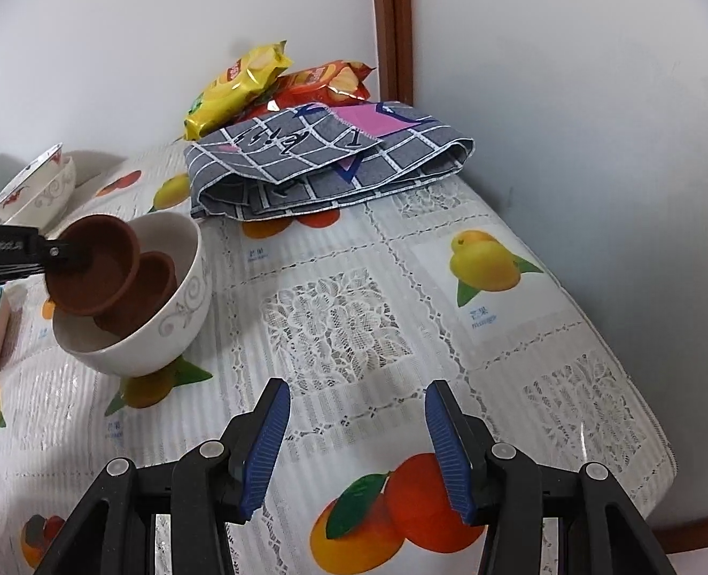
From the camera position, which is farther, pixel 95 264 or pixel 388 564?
pixel 95 264

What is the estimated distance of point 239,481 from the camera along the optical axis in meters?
0.066

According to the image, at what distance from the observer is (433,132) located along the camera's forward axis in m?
0.283

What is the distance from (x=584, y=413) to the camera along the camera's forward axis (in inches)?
5.66

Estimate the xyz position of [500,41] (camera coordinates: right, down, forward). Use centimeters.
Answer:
(17.9, -30.7, 29.3)

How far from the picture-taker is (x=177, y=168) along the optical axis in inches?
15.29

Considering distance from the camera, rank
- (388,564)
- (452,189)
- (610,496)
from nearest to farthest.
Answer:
(610,496)
(388,564)
(452,189)

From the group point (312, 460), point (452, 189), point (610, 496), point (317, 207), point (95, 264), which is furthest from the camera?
point (452, 189)

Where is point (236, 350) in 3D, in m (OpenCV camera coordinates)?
(-0.074, 0.039, 0.196)

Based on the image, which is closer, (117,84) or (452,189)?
(452,189)

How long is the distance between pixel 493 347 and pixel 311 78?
0.424 metres

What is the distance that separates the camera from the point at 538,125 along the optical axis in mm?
306

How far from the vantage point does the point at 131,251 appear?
0.172 meters

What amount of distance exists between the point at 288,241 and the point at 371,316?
3.92 inches

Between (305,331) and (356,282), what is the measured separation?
0.049 metres

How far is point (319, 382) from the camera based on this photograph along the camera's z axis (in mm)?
178

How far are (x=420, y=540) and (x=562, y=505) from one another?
88 millimetres

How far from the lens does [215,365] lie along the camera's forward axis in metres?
0.190

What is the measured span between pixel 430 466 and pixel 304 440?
66 millimetres

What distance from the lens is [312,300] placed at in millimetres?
215

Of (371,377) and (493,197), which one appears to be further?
(493,197)

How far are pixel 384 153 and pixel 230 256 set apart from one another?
16.9cm

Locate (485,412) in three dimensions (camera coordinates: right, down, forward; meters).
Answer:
(0.069, 0.065, 0.154)
